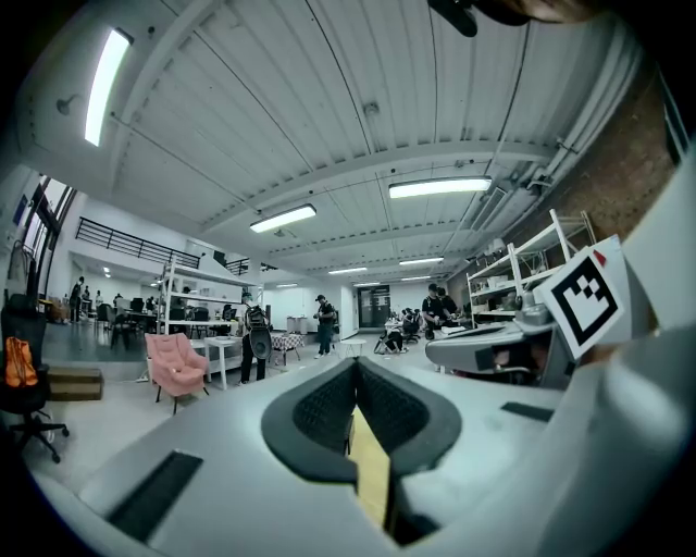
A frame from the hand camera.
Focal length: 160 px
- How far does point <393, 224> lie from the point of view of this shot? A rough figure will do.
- 321 cm or so.
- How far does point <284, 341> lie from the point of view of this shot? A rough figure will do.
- 347 cm or so.
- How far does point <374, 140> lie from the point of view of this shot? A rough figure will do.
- 145 cm or so.
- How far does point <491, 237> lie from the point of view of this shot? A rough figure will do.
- 355 cm or so.
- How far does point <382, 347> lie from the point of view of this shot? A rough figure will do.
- 455 cm or so.
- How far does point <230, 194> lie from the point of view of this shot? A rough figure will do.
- 196 cm or so.
